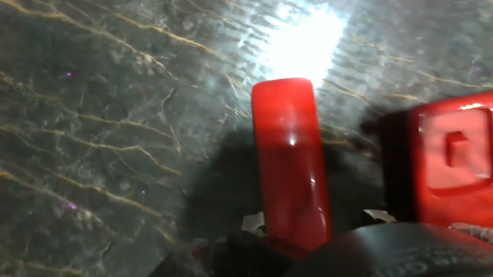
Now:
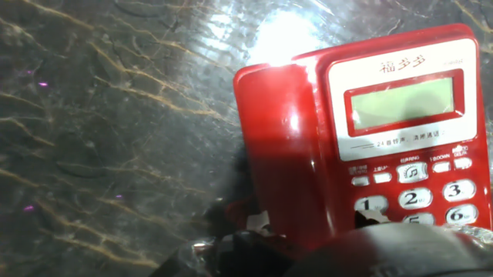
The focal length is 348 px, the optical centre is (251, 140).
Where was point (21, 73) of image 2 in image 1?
[150, 102]
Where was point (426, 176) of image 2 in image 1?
out of view
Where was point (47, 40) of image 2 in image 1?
[178, 69]
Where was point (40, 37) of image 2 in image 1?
[171, 65]
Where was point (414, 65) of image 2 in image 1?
out of view
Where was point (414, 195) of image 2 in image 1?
out of view
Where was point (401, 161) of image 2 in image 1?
out of view
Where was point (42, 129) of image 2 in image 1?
[169, 158]
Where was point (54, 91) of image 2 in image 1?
[183, 121]
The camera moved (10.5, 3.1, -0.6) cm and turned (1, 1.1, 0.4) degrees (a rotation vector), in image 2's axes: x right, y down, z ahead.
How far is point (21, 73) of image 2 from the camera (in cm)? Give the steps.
In image 1: (150, 102)
Lens distortion: small
With the camera's turn undone = (150, 102) rotated by (-1, -1.1, -0.4) degrees = (143, 109)
Parallax in x = 143 − 21 = 122 px
Pixels from centre = 143 − 251 = -108 px
Depth = (focal length × move right − pixels from centre × move ahead) ÷ parallax = (348 × 10.5 − (-108) × (-0.6)) ÷ 122 = (3654 − 64.8) ÷ 122 = 3589.2 ÷ 122 = 29.4 cm
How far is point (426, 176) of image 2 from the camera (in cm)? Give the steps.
In image 1: out of view, so can't triangulate
Depth ≈ 24.6 cm
